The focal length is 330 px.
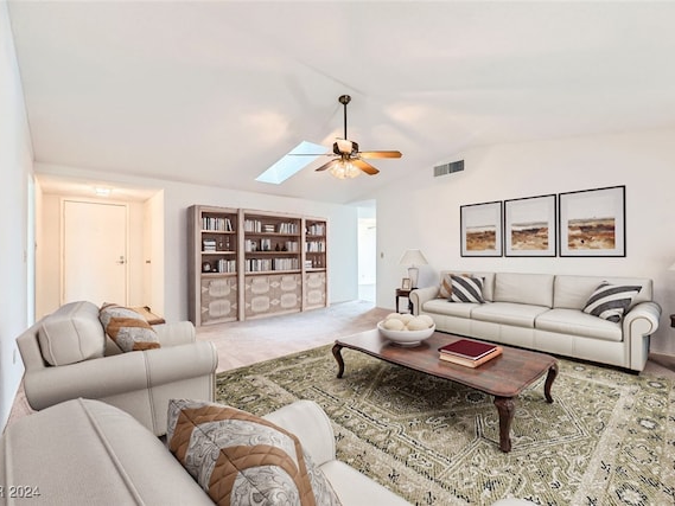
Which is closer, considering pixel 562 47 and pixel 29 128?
pixel 562 47

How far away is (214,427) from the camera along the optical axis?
0.74 m

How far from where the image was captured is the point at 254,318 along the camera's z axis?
5.50m

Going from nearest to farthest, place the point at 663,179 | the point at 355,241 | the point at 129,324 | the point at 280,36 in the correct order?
the point at 129,324 < the point at 280,36 < the point at 663,179 < the point at 355,241

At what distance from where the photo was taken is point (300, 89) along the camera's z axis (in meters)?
3.42

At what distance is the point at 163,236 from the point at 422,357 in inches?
169

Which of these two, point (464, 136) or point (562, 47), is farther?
point (464, 136)

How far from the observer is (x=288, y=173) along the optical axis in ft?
18.2

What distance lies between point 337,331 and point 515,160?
3391mm

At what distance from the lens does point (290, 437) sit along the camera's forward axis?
0.79m

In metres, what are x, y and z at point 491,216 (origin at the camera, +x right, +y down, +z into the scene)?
(2.23, -0.53, 4.71)

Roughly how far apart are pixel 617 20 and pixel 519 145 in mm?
2582

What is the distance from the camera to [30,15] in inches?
90.1

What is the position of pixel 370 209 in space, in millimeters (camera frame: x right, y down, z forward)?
(782, -1017, 7718)

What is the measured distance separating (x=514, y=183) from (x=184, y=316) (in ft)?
17.2

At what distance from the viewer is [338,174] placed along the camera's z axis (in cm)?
363

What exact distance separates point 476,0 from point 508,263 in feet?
11.3

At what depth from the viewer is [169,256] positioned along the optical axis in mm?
5157

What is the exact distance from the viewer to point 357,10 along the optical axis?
7.15 feet

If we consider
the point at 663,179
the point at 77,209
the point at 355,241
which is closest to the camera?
the point at 663,179

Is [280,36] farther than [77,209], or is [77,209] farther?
[77,209]

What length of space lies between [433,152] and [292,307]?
353 cm

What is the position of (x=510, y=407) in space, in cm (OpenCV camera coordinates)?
(96, 85, 181)
